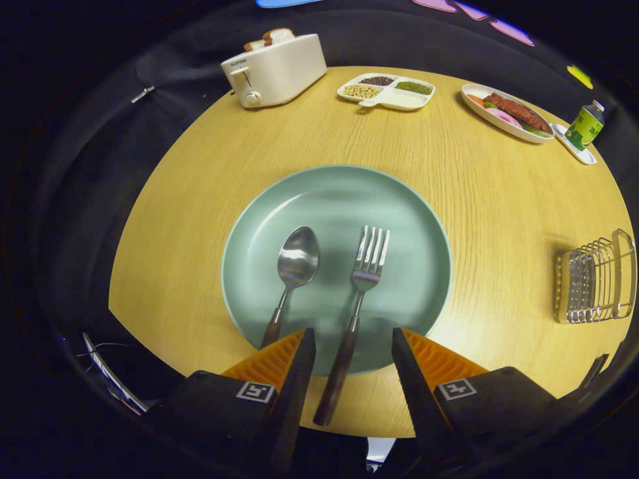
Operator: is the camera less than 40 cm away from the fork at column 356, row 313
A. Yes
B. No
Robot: A
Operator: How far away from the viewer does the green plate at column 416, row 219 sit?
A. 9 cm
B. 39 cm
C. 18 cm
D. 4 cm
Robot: C
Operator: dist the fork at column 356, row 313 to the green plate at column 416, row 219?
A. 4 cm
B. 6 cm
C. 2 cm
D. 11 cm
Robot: D
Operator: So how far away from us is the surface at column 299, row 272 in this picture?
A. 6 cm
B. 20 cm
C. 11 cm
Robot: B
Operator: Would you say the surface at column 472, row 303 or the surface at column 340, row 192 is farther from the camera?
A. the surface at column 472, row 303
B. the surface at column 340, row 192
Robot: B
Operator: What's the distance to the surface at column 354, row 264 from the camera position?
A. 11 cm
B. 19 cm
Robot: B
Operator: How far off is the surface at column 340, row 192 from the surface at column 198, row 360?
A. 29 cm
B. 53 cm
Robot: A
